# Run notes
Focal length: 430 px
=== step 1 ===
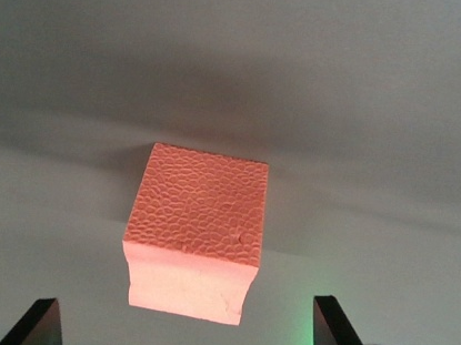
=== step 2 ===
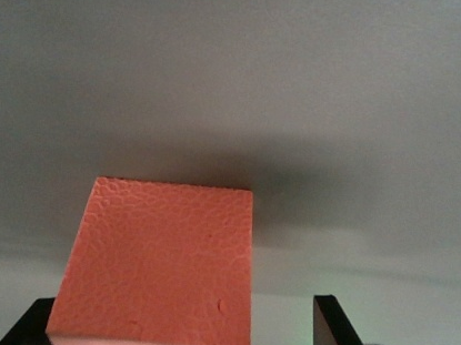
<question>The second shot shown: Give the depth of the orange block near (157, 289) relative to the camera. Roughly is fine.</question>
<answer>approximately 13 cm</answer>
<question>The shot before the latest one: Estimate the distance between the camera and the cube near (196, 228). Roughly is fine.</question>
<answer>approximately 19 cm</answer>
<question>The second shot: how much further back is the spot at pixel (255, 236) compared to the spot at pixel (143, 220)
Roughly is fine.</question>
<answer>approximately 4 cm</answer>
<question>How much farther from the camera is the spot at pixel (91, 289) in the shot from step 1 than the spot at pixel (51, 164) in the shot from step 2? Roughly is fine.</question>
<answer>20 cm</answer>
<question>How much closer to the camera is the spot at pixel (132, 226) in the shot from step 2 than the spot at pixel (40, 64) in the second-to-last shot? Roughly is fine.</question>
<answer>5 cm</answer>
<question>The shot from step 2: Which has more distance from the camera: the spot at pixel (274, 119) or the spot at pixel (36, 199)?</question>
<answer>the spot at pixel (36, 199)</answer>
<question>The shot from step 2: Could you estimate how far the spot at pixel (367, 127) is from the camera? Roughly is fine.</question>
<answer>approximately 14 cm</answer>
